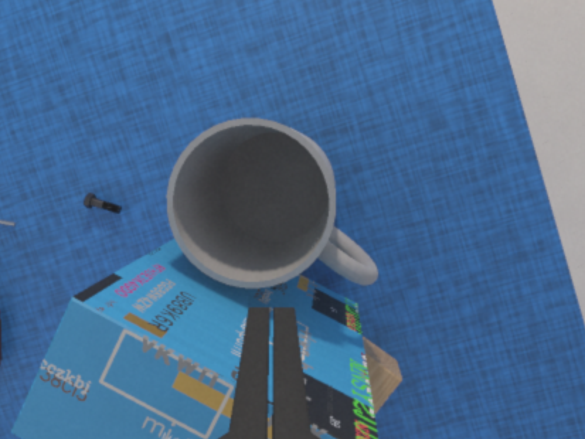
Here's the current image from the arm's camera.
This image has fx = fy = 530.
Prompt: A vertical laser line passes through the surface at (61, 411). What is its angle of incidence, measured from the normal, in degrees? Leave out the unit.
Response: 0

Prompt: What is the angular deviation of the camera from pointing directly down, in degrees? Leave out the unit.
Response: 9

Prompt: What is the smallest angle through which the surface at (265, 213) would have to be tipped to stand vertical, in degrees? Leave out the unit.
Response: 90

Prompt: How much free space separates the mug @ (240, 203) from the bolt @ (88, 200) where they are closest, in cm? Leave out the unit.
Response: 6.7

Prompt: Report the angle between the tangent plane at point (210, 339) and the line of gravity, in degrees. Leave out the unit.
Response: 0

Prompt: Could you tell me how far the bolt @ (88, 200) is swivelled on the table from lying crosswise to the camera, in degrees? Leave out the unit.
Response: 16

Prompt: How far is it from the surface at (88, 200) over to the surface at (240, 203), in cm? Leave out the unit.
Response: 10.2

